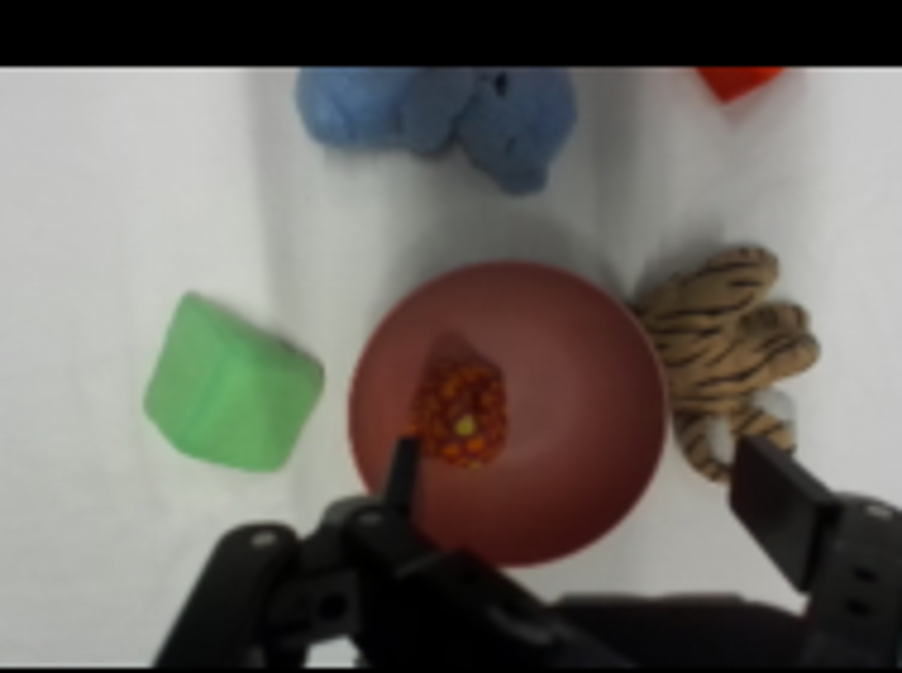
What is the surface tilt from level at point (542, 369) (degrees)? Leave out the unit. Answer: 6
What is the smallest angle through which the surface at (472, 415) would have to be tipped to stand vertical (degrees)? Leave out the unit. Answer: 79
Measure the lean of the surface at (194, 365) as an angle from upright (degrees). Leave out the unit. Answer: 50
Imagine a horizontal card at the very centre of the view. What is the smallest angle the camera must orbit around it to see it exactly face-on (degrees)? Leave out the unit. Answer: 8
